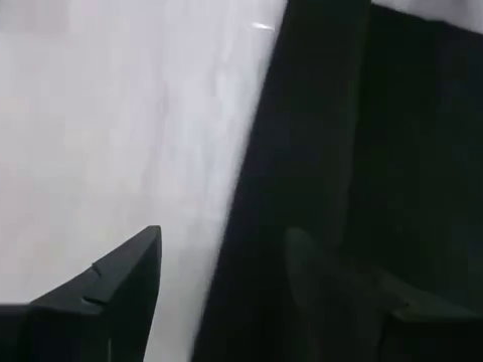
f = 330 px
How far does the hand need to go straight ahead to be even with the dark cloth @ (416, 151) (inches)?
3.5 in.
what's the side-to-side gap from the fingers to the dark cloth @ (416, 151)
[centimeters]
11.8 cm right.
